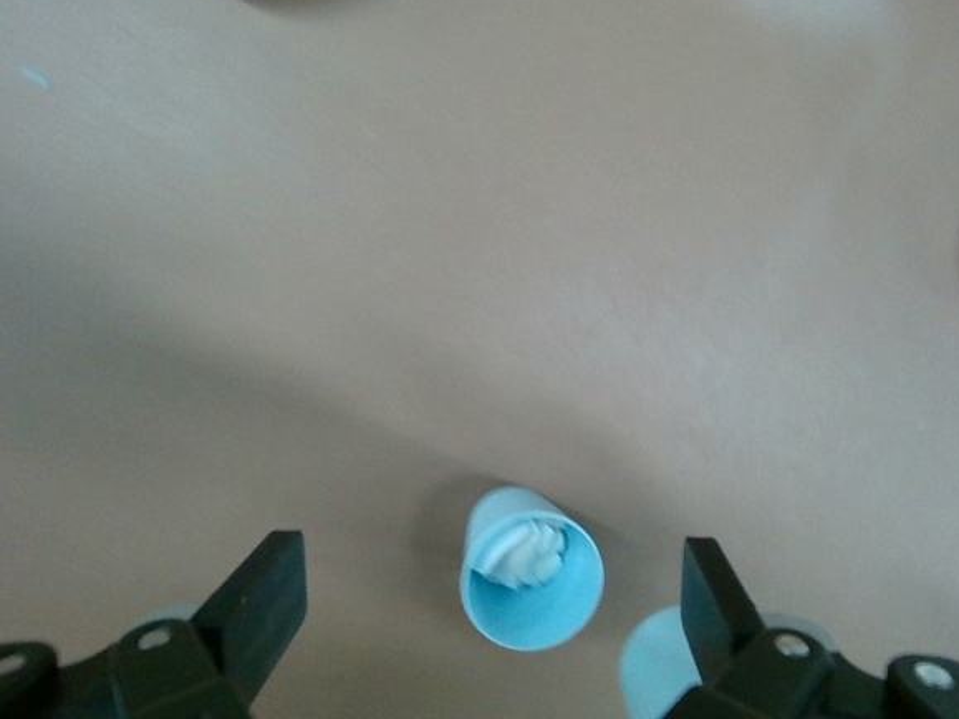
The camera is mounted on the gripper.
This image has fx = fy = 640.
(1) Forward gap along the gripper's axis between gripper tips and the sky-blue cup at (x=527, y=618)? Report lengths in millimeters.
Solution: 202mm
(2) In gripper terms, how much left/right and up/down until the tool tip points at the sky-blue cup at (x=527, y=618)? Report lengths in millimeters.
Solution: right: 5mm, down: 127mm
